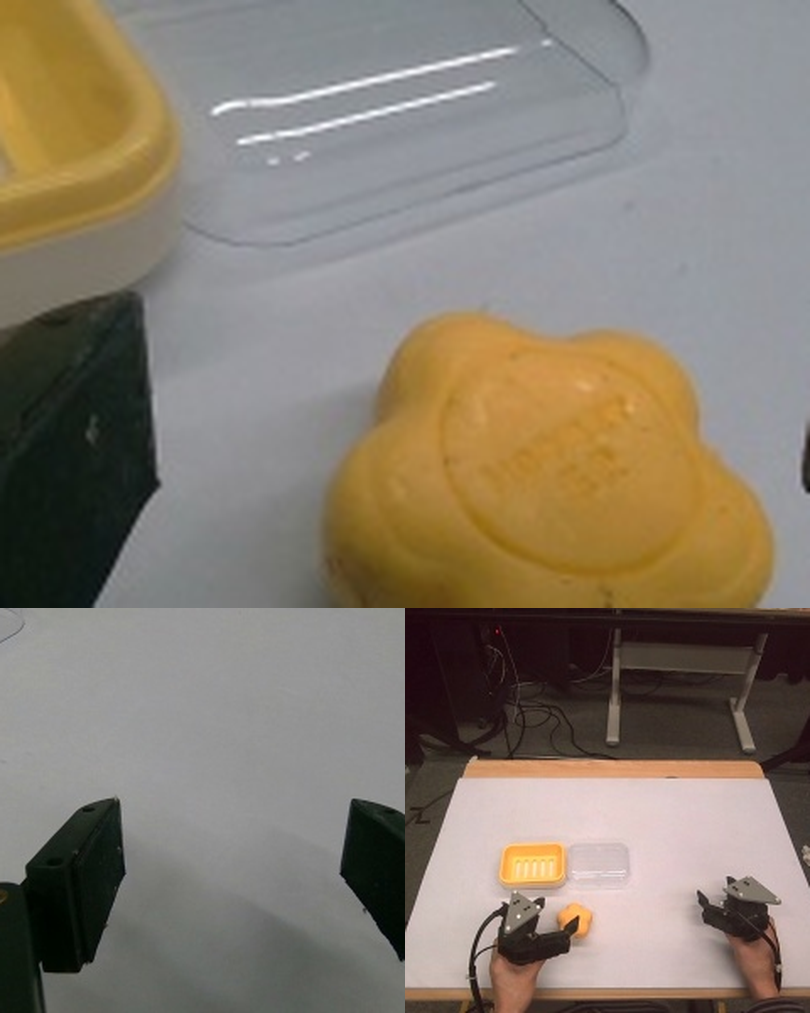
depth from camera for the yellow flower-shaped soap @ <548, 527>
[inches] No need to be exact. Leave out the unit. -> 6
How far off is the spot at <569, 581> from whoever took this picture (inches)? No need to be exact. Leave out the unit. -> 6
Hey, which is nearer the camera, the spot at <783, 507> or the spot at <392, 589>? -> spot at <392, 589>
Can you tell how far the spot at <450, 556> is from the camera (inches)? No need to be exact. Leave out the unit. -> 6
